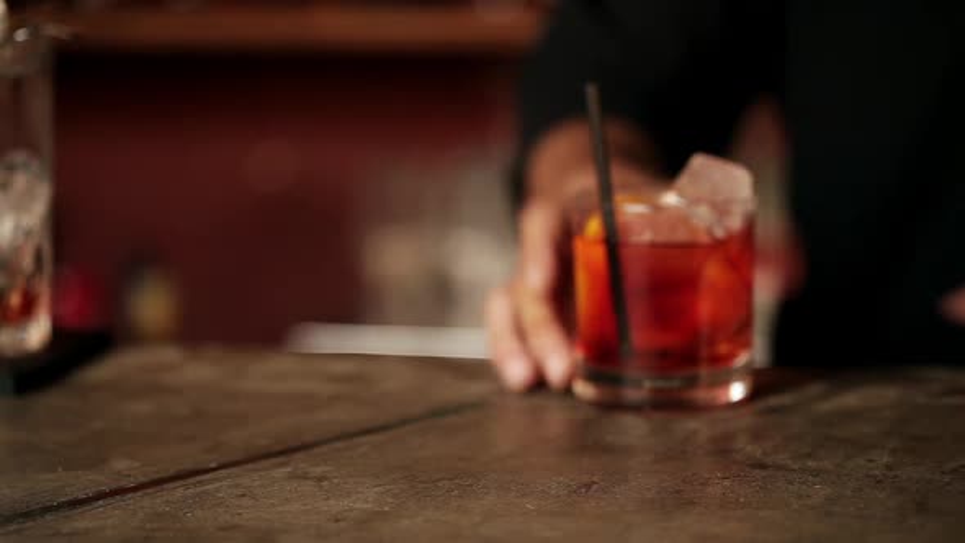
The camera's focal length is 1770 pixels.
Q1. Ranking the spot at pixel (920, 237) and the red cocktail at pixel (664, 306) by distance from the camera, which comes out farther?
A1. The spot at pixel (920, 237)

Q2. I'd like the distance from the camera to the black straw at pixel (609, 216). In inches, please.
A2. 32.6 in

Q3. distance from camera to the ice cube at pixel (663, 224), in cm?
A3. 82.8 cm

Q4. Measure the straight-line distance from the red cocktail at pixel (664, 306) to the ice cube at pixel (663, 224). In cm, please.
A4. 3.8 cm

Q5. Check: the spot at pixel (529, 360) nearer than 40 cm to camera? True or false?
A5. False

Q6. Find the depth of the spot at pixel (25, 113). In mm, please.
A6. 888 mm

